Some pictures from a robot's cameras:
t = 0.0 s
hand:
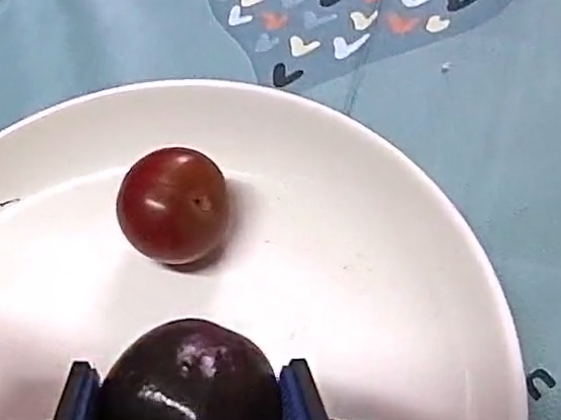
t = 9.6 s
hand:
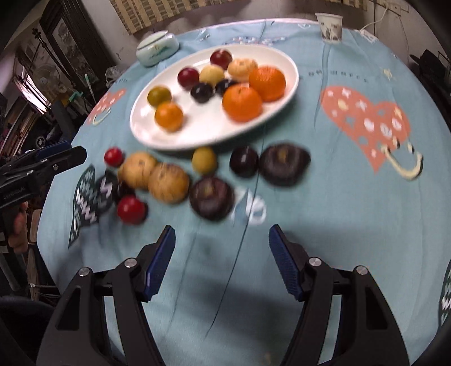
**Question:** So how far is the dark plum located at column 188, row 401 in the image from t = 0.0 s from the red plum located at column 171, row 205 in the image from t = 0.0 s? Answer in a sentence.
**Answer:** The real-world distance between the dark plum located at column 188, row 401 in the image from t = 0.0 s and the red plum located at column 171, row 205 in the image from t = 0.0 s is approximately 0.102 m.

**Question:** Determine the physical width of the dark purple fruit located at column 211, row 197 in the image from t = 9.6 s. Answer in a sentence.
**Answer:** The dark purple fruit located at column 211, row 197 in the image from t = 9.6 s is roughly 0.041 m across.

